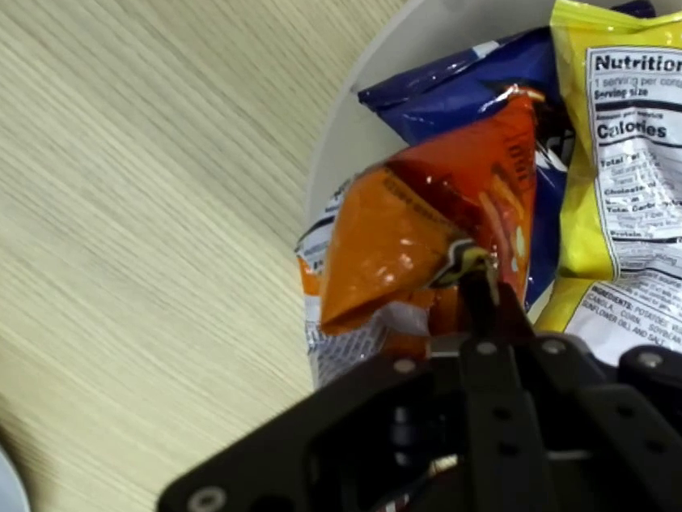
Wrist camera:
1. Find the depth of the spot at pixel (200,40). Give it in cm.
approximately 24.6 centimetres
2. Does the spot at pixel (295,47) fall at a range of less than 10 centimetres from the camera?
no
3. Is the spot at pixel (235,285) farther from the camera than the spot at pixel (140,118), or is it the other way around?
the spot at pixel (235,285)
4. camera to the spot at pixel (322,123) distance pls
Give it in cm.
approximately 26.2 centimetres
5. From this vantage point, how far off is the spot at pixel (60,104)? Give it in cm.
approximately 26.1 centimetres
